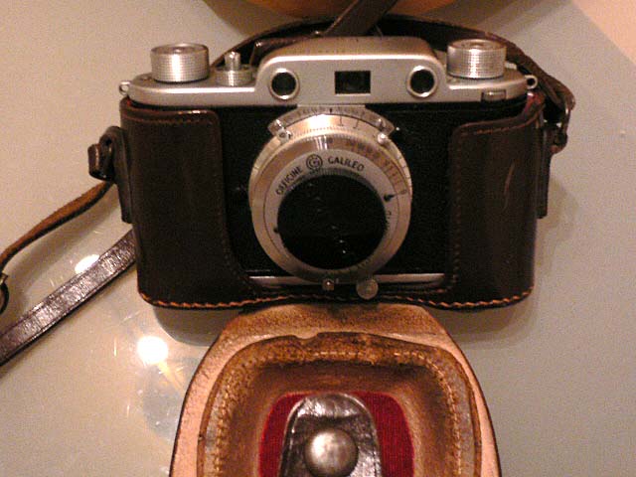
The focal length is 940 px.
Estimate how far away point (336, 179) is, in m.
0.276
